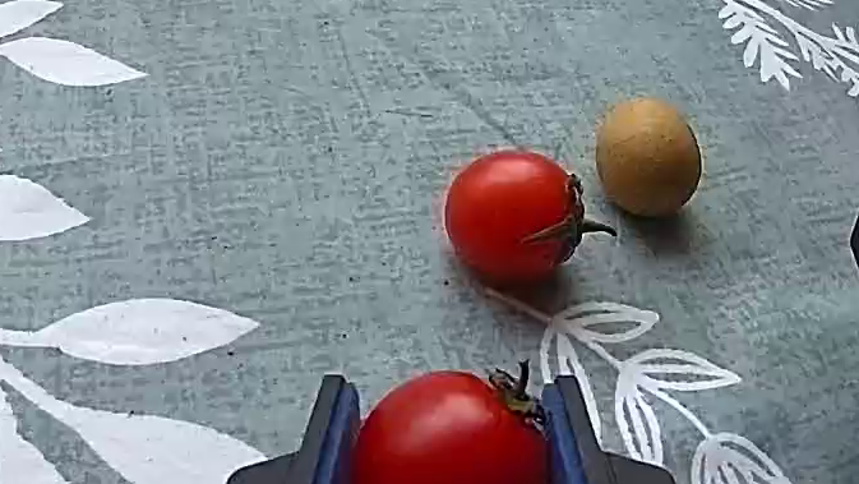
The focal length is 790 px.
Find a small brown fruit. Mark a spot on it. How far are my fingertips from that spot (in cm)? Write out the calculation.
Where the fingertips would meet: pixel (443, 411), depth ≈ 13.1 cm
Small brown fruit: pixel (647, 174), depth ≈ 17.3 cm
Ahead = object depth - fingertip depth = 17.3 - 13.1 = 4.2 cm
Right of the fingertips ≈ 4.6 cm
Down from the fingertips ≈ -4.2 cm
Straight-line distance = √(ahead² + right² + down²) = √(4.2² + 4.6² + (-4.2)²) = 7.5 cm
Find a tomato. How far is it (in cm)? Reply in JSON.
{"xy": [449, 464], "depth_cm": 10.4}
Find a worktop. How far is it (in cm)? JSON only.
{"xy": [224, 84], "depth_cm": 19.2}
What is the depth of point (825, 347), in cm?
16.5
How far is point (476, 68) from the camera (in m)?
0.212
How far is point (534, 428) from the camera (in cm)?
11.3
